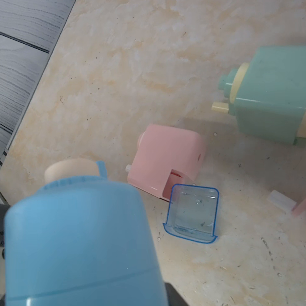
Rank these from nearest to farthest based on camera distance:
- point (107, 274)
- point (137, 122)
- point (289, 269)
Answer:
point (107, 274) < point (289, 269) < point (137, 122)

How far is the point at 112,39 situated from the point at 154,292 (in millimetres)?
419

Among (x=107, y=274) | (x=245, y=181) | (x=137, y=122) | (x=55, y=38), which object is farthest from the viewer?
(x=55, y=38)

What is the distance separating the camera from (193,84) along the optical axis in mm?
319

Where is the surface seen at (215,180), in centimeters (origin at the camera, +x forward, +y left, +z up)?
(27.6, -6.9, -3.2)

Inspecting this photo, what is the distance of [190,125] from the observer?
0.998ft

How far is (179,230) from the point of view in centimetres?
27.5

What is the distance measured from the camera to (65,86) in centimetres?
42.9

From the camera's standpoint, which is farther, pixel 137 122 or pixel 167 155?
pixel 137 122

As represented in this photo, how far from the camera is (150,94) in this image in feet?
1.12

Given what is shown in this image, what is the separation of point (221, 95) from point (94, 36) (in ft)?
0.94

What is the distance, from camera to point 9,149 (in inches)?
18.24

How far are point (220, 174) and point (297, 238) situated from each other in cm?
8.5

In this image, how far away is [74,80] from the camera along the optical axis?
419 mm

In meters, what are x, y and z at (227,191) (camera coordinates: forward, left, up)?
(0.269, -0.080, -0.042)

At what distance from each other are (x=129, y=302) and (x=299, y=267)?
22.6 cm

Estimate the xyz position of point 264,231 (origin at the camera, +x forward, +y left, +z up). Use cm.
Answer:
(24.8, -10.8, -7.5)

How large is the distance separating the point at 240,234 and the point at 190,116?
14.4cm

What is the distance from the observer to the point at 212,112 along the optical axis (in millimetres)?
299

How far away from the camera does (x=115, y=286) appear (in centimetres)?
6.0

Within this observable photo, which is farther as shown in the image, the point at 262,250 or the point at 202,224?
the point at 202,224

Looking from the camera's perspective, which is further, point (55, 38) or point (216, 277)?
point (55, 38)

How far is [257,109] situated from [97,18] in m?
0.38
